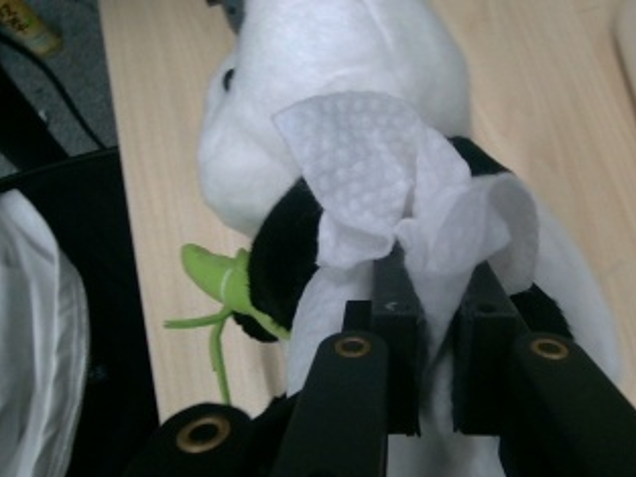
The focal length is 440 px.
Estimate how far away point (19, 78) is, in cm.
102.9
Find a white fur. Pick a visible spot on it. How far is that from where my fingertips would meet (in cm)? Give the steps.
Where the fingertips would meet: at (414, 269), depth ≈ 11.2 cm
White fur: at (330, 45), depth ≈ 14.3 cm
Forward = object depth − fingertip depth = 14.3 − 11.2 = 3.1 cm
Right of the fingertips ≈ -2.5 cm
Down from the fingertips ≈ -7.1 cm
Total distance = √(forward² + right² + down²) = √(3.1² + (-2.5)² + (-7.1)²) = 8.1 cm
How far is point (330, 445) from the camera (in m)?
0.05
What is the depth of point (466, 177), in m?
0.11
